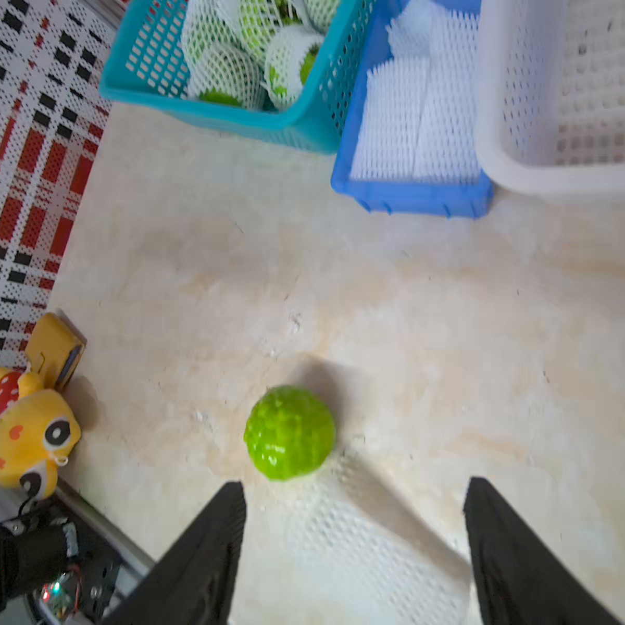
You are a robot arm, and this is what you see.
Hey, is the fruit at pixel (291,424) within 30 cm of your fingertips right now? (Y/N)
Y
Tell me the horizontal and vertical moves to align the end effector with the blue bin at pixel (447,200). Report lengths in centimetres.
7.3 right, 3.7 up
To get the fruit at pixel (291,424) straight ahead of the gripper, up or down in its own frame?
down
